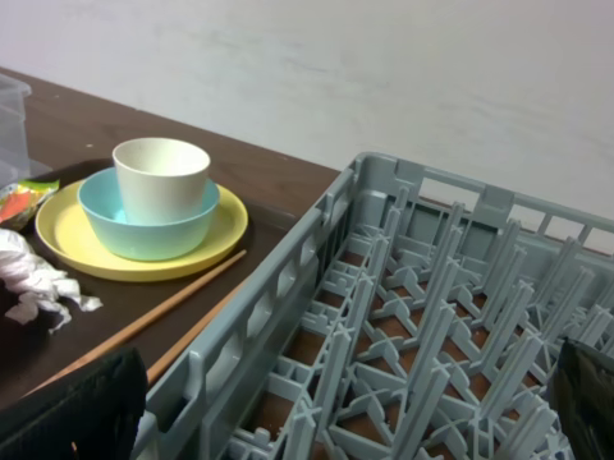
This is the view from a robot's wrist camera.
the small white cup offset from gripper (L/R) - Left 15 centimeters.
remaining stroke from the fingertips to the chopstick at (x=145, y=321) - 18 centimeters.
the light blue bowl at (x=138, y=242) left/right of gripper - Left.
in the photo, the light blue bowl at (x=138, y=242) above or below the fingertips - Above.
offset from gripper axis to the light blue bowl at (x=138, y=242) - Left 17 centimeters and down 8 centimeters.
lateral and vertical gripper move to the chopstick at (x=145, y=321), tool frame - Left 15 centimeters and down 12 centimeters.
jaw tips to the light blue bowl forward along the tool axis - 23 centimeters.
